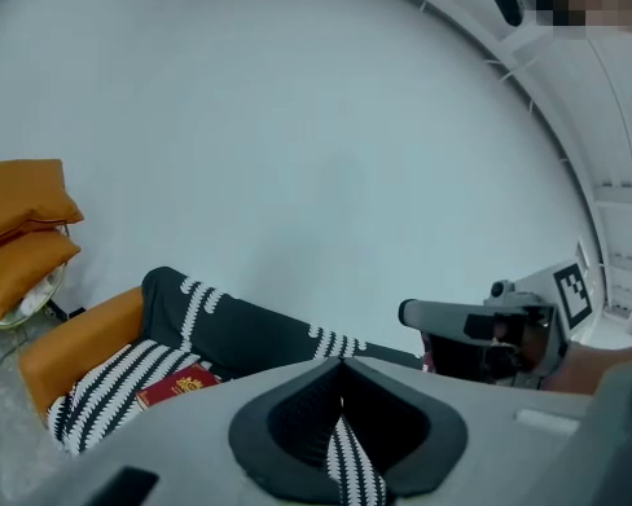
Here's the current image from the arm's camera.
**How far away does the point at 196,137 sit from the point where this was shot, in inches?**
About 29.1 inches from the camera.

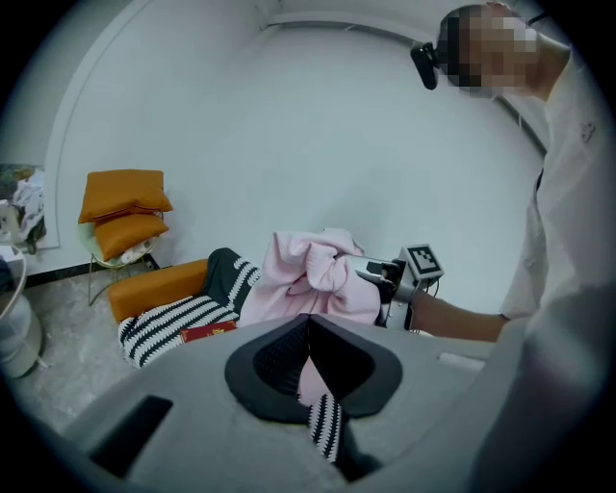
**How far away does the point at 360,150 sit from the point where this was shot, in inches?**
About 26.0 inches from the camera.

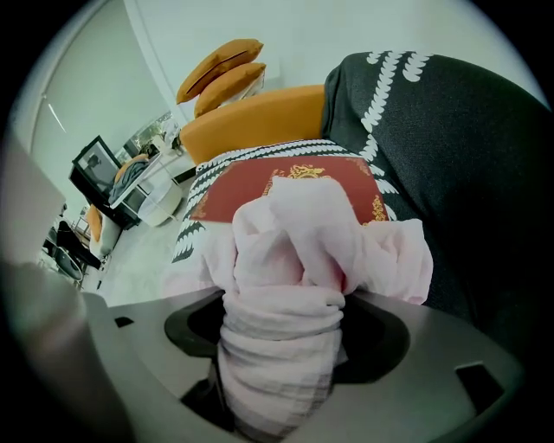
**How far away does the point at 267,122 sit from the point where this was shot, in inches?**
About 14.9 inches from the camera.

